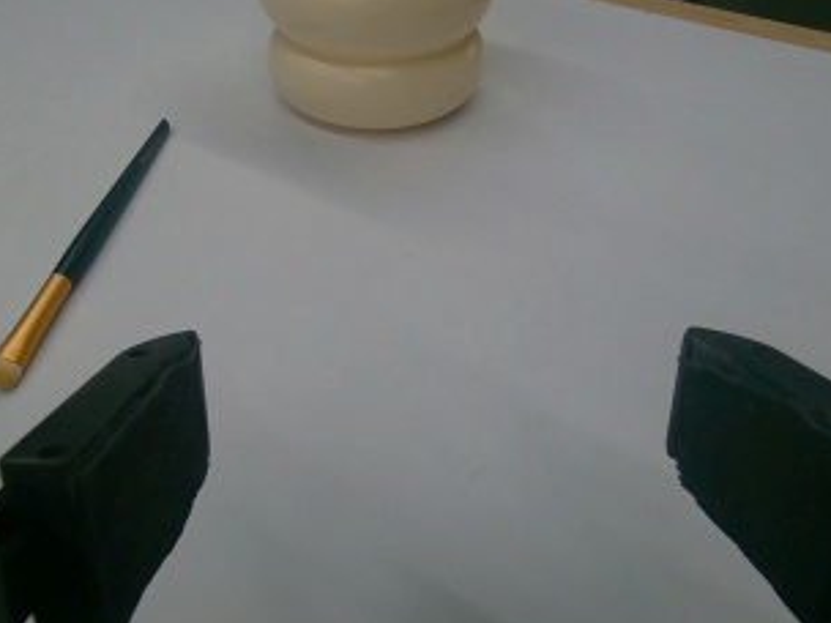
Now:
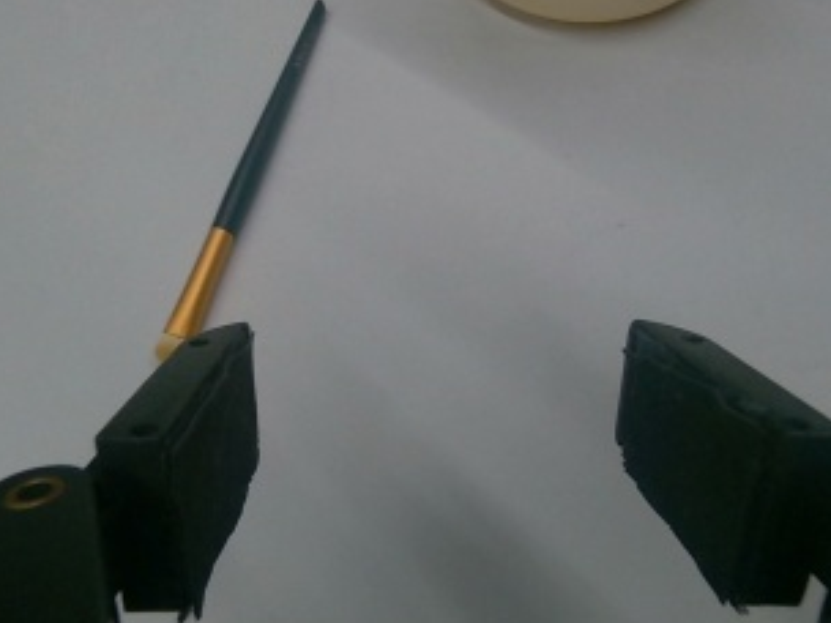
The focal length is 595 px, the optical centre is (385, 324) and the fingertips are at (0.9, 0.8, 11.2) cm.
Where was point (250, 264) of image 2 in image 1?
[89, 307]
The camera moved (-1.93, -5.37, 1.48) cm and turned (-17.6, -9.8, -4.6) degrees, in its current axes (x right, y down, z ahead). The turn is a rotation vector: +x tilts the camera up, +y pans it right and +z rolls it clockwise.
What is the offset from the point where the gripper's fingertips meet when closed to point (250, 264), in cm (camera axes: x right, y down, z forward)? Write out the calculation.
Match in image 1: (89, 307)
Lens distortion: small
Corrected for the turn = (89, 307) rotated by (17.6, 9.8, 4.6) degrees = (203, 104)
Parallax in y = 104 − 264 = -160 px
Pixels from centre = 104 − 324 = -220 px
Depth = (focal length × move down − pixels from centre × move ahead) ÷ parallax = (595 × (-5.37) − (-220) × 1.48) ÷ (-160) = (-3195.15 − (-325.6)) ÷ (-160) = -2869.55 ÷ (-160) = 17.9 cm
Right of the camera = (x − centre x) × depth ÷ focal length = (250 − 385) × 17.9 ÷ 595 = -4.1 cm
Down from the camera = (y − centre y) × depth ÷ focal length = (264 − 324) × 17.9 ÷ 595 = -1.8 cm
From the fingertips = (right, down, depth) − fingertips = (-4.1, -1.8, 17.9) − (0.9, 0.8, 11.2) = (-5.0, -2.6, 6.7) cm
Between the fingers? no
